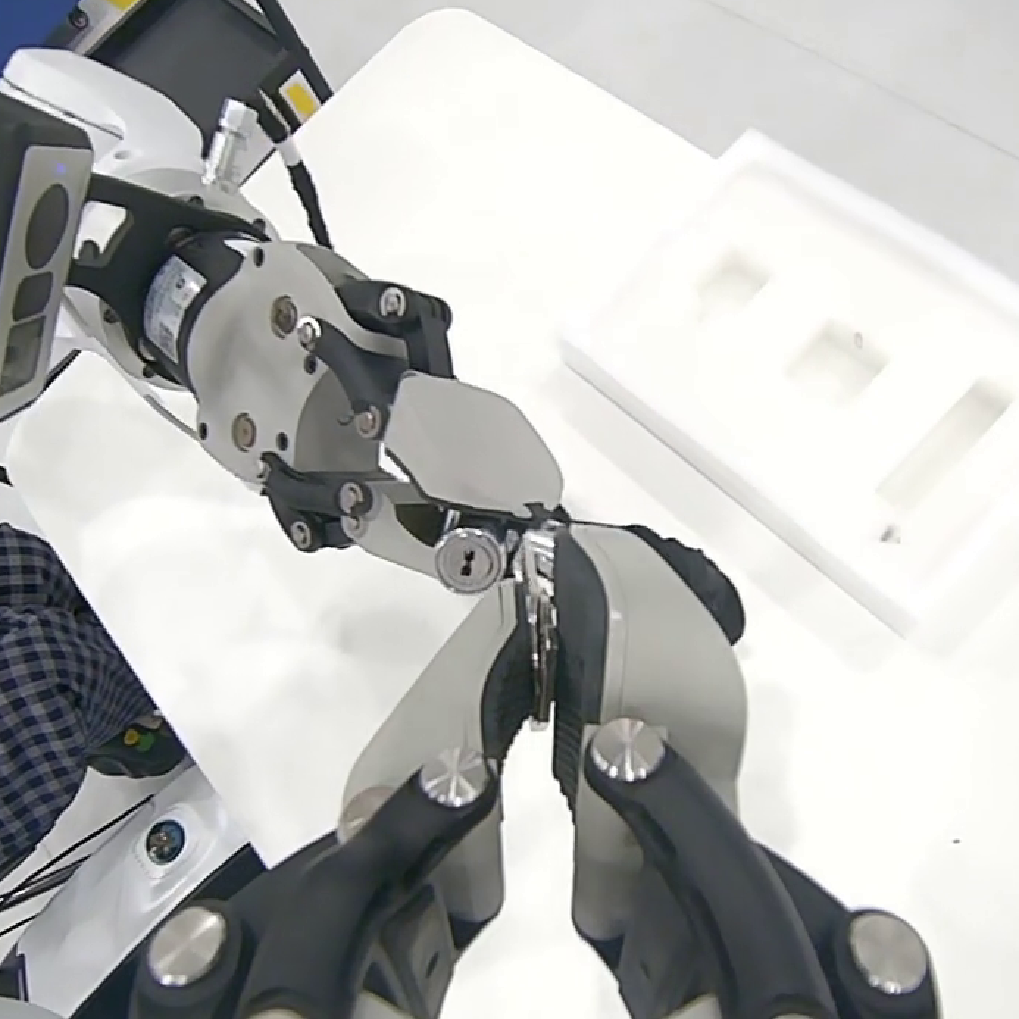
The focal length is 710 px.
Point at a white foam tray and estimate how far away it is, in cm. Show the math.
Position in the image: (866, 385)
Opposite edges: (735, 498), (945, 240)
Size in pixels = sqrt((945 - 735)^2 + (498 - 240)^2) = 333 px
Actual size ≈ 21.2 cm
Depth = focal length * actual size / size in pixels = 710 * 21.2 / 333 = 45.2 cm
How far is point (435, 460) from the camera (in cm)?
18.4
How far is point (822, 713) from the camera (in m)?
0.43
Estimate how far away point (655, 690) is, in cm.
9.3
